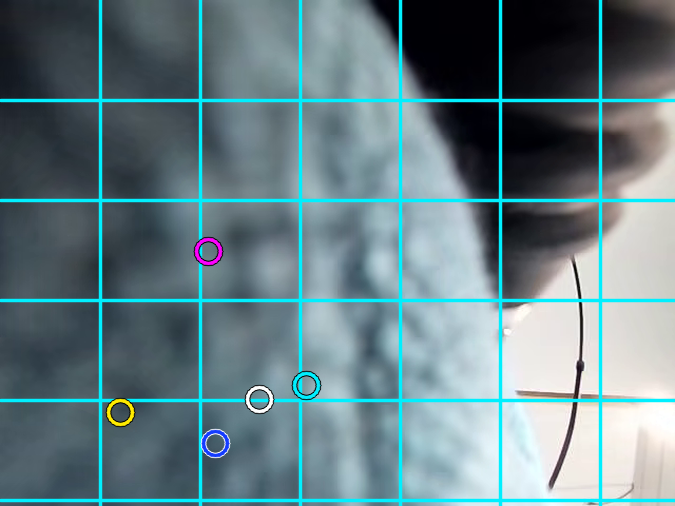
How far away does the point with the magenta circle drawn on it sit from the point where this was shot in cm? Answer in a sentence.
The point with the magenta circle drawn on it sits 6.1 cm from the camera.

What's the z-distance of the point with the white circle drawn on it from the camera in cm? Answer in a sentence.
From where the picture was taken, the point with the white circle drawn on it is about 6.0 cm away.

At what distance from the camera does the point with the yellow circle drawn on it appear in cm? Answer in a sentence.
The camera's distance to the point with the yellow circle drawn on it comes out to 4.9 cm.

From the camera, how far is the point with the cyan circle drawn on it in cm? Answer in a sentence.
The estimated depth of the point with the cyan circle drawn on it from the camera is 6.6 cm.

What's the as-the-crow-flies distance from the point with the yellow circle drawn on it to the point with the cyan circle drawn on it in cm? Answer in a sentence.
The point with the cyan circle drawn on it lies at a distance from the point with the yellow circle drawn on it of about 3.2 cm.

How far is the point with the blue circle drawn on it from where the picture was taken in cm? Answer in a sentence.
The estimated depth of the point with the blue circle drawn on it from the camera is 5.4 cm.

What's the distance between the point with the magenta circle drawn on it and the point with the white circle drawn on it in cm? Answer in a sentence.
The straight-line distance between the point with the magenta circle drawn on it and the point with the white circle drawn on it is 3.0 cm.

